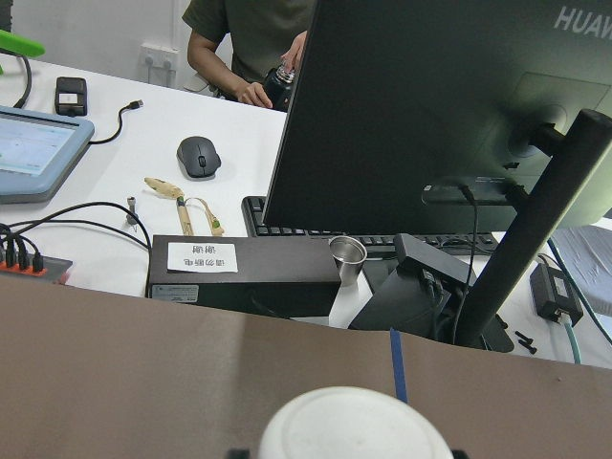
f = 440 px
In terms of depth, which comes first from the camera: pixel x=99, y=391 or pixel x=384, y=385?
pixel x=99, y=391
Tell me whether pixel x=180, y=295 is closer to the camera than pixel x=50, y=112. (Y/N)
Y
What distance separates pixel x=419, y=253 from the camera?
roughly 0.636 meters
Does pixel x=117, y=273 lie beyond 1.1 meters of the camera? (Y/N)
N
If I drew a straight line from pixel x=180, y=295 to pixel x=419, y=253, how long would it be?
roughly 0.335 meters
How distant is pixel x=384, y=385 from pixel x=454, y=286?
roughly 0.276 meters
